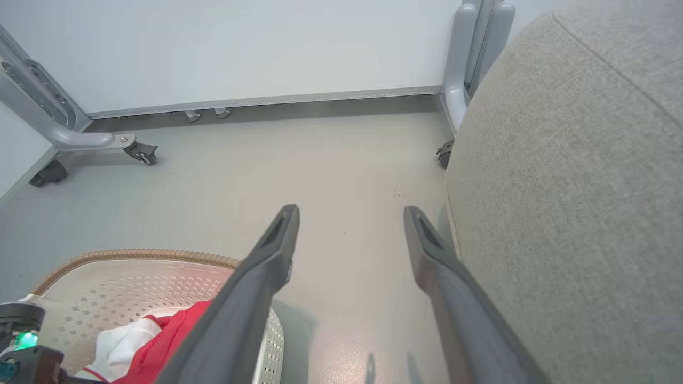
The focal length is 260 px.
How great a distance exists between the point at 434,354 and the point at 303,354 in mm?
173

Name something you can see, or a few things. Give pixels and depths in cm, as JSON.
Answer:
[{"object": "seat", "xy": [577, 185], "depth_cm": 13.6}, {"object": "basket", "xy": [134, 255], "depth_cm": 30.3}, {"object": "upright post", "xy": [464, 64], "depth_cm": 52.7}, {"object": "wheeled grey frame leg", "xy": [80, 142], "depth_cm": 59.1}]

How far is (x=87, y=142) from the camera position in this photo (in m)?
0.591

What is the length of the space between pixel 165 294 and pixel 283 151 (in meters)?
0.368

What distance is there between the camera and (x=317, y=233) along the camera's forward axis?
1.531ft

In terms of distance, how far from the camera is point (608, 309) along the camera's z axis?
109 mm

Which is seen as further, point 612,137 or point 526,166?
point 526,166

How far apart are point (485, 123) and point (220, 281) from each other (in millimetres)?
333

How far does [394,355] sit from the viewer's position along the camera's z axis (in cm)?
33.8

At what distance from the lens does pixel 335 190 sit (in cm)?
52.2

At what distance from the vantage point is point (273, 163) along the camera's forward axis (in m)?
0.594

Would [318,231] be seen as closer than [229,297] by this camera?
No

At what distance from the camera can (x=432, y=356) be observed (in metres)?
0.333

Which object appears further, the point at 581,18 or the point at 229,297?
the point at 581,18

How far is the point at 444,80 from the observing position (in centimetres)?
55.7

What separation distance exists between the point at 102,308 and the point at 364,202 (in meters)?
0.422

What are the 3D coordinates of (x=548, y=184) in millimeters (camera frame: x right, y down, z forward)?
(124, -4, 152)

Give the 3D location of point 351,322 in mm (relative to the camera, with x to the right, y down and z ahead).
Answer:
(17, 185, 369)
